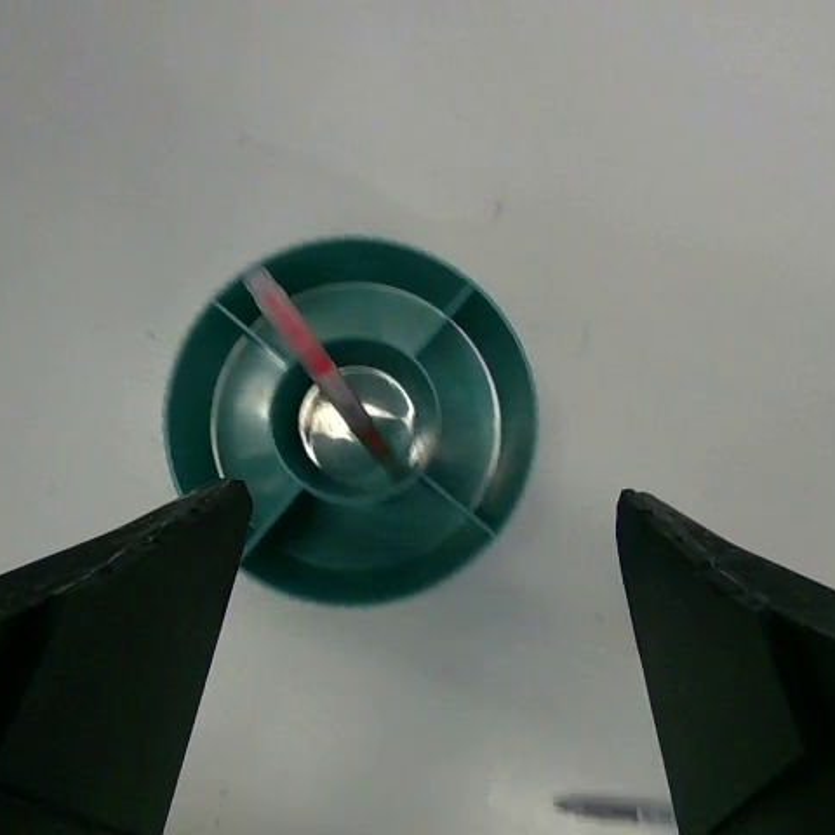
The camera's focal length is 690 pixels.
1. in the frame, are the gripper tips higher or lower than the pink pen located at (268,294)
lower
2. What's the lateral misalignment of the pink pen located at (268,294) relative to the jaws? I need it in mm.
left by 51 mm
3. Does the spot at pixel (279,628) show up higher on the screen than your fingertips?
no
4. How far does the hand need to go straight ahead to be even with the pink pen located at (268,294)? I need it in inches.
3.0 in
